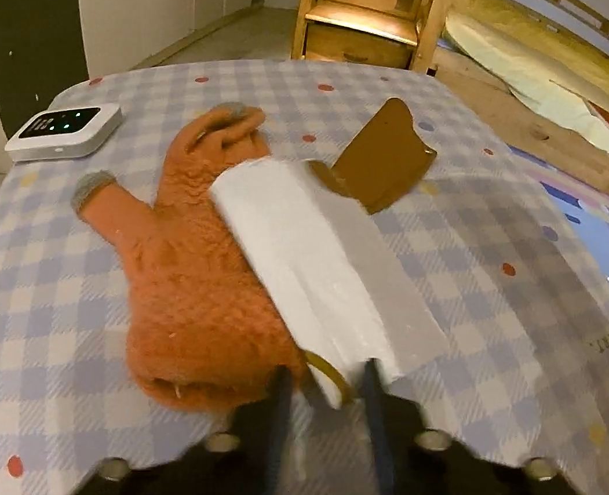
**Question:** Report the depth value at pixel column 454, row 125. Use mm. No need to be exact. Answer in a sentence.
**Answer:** Pixel column 454, row 125 has a depth from the camera of 297 mm.

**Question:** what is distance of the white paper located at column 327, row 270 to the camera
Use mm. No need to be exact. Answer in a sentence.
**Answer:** The camera is separated from the white paper located at column 327, row 270 by 134 mm.

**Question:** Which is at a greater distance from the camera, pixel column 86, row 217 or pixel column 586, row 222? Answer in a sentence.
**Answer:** Given pixel column 86, row 217 and pixel column 586, row 222, the farther one from the lens is pixel column 586, row 222.

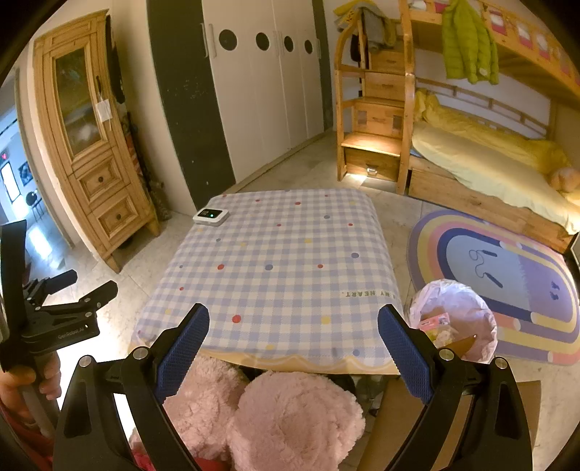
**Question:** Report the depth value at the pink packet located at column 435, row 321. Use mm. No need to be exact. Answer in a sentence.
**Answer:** The pink packet located at column 435, row 321 has a depth from the camera of 511 mm.

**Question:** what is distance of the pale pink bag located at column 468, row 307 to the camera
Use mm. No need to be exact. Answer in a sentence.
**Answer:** The camera is separated from the pale pink bag located at column 468, row 307 by 465 mm.

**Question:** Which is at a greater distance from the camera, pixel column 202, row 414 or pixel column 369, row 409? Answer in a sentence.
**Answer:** Given pixel column 202, row 414 and pixel column 369, row 409, the farther one from the lens is pixel column 369, row 409.

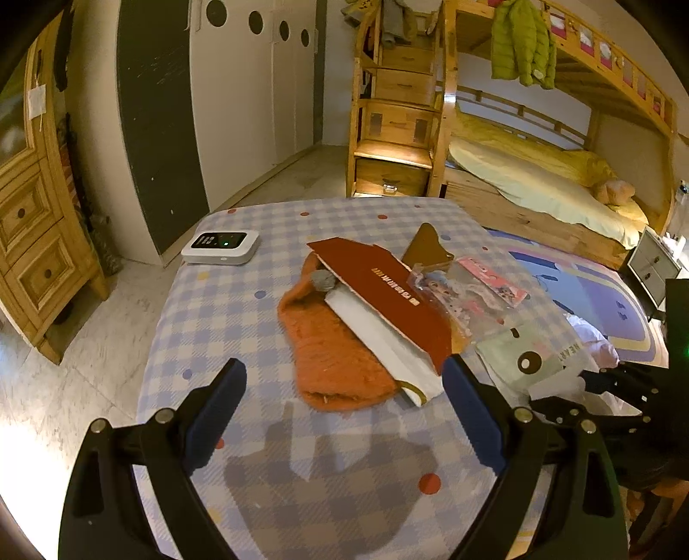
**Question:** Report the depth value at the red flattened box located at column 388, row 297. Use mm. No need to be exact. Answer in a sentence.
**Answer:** The red flattened box located at column 388, row 297 has a depth from the camera of 210 mm.

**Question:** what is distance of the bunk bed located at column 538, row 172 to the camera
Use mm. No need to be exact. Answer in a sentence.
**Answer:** The camera is separated from the bunk bed located at column 538, row 172 by 1181 mm.

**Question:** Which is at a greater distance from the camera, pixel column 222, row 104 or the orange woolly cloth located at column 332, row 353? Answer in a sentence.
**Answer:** Given pixel column 222, row 104 and the orange woolly cloth located at column 332, row 353, the farther one from the lens is pixel column 222, row 104.

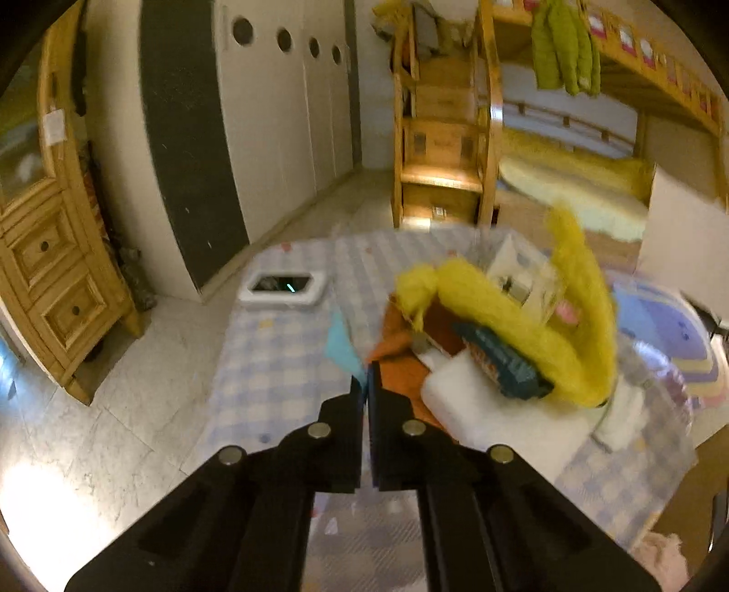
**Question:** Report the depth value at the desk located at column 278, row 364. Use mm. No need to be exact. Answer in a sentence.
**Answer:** The desk located at column 278, row 364 has a depth from the camera of 235 mm.

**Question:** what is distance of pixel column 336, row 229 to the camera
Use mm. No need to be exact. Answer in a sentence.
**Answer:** The camera is separated from pixel column 336, row 229 by 1424 mm.

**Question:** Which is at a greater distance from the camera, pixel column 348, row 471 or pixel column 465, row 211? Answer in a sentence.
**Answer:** Given pixel column 348, row 471 and pixel column 465, row 211, the farther one from the lens is pixel column 465, row 211.

